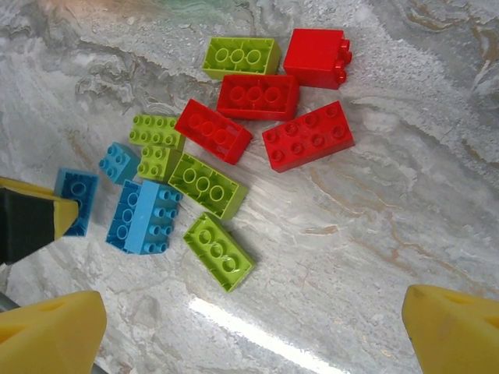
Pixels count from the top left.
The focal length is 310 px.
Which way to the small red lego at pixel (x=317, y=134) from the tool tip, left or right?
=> Right.
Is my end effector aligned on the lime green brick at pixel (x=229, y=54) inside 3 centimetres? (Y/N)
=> N.
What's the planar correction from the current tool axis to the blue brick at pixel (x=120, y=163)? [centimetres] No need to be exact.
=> Left 13 centimetres; down 3 centimetres.
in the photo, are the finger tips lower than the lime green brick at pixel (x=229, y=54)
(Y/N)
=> Y.
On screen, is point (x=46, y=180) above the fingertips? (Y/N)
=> Y.
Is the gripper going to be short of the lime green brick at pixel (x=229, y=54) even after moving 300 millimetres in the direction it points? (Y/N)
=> N.
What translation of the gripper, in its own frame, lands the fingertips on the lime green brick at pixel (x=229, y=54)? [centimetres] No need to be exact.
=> Left 2 centimetres; up 6 centimetres; forward 22 centimetres.
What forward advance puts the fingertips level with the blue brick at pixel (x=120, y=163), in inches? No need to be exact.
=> 8 inches.
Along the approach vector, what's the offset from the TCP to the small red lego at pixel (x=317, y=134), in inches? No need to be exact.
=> 6 inches.
